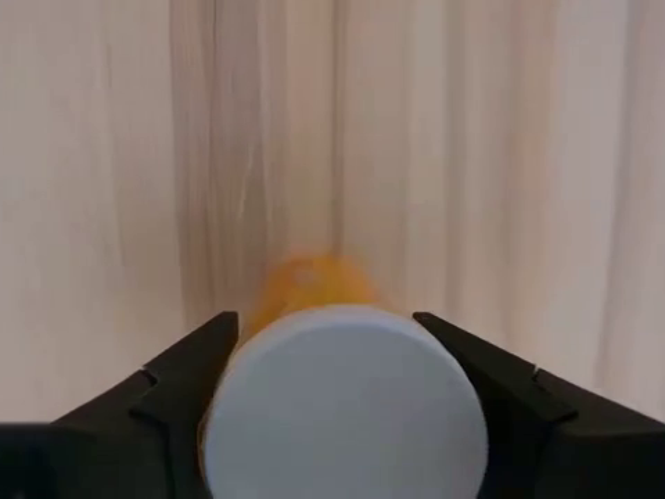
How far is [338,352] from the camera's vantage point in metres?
0.068

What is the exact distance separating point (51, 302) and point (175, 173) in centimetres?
6.0

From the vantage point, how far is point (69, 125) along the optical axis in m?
0.130

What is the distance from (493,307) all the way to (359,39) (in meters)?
0.100

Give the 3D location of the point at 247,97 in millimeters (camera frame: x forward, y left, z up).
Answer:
(137, 27, 47)

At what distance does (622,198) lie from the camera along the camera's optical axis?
162mm

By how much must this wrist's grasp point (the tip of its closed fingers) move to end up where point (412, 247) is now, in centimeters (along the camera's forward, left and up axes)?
(4.5, -2.6, 2.0)

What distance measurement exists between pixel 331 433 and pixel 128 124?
112mm

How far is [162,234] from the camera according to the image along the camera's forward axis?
0.463 feet

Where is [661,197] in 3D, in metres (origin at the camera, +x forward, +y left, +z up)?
(0.164, -0.112, 0.018)

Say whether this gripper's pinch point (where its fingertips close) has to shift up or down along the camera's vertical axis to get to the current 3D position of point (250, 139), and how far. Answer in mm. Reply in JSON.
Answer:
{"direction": "up", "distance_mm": 54}

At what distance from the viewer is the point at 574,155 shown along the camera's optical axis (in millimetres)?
156

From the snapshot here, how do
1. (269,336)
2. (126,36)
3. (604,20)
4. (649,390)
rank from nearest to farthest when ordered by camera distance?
1. (269,336)
2. (126,36)
3. (604,20)
4. (649,390)

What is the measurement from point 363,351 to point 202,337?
0.035 m

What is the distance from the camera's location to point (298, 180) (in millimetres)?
144

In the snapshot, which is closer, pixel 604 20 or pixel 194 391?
pixel 194 391

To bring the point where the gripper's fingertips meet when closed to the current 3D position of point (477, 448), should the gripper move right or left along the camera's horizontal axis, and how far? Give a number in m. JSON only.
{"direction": "right", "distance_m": 0.023}

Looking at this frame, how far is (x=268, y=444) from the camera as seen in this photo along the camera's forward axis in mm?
68

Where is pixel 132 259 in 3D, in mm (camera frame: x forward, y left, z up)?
(141, 66, -3)

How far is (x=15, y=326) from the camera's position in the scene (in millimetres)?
139

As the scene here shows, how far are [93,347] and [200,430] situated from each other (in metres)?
0.094

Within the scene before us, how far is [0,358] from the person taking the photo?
0.140 metres

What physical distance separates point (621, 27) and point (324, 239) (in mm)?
115

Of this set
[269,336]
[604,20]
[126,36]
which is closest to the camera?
[269,336]

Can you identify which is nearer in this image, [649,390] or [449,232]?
[449,232]

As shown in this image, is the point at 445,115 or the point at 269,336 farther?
the point at 445,115

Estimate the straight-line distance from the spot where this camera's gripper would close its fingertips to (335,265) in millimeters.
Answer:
43
